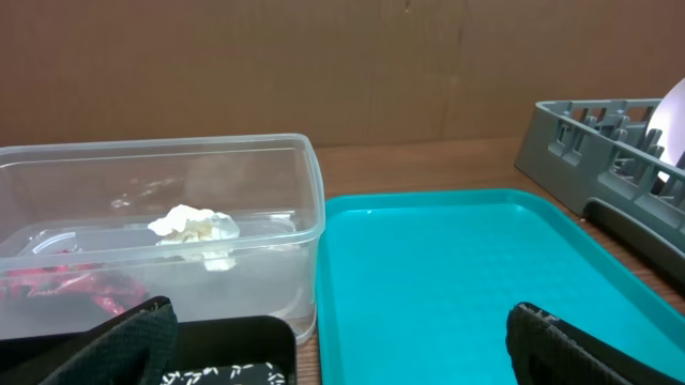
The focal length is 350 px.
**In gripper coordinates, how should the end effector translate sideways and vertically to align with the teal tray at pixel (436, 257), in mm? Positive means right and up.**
(98, -150)

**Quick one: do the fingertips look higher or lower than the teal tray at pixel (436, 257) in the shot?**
lower

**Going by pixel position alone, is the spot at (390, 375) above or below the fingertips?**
below

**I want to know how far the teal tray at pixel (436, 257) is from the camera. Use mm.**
367

